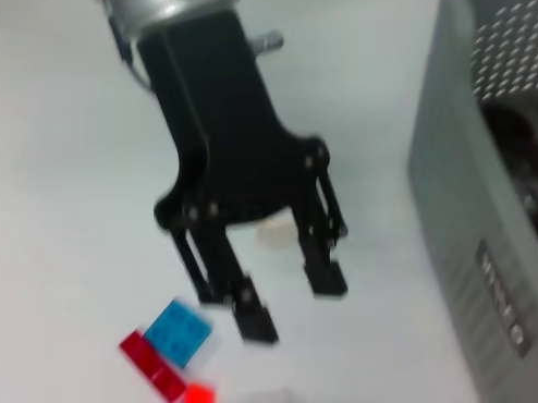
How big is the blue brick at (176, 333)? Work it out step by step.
Real size ≈ 3.1 cm
Edge pixels: (161, 353), (194, 313)
Size in the image = sqrt((194 - 161)^2 + (353 - 313)^2) = 52 px
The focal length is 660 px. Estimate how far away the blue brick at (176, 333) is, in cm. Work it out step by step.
Depth = focal length * real size / size in the image = 660 * 3.1 / 52 = 39.3 cm
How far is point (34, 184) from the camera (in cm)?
49.5
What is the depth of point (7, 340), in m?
0.429
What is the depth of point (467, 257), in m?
0.352
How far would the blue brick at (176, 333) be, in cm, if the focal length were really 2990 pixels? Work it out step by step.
Depth = focal length * real size / size in the image = 2990 * 3.1 / 52 = 178.2 cm
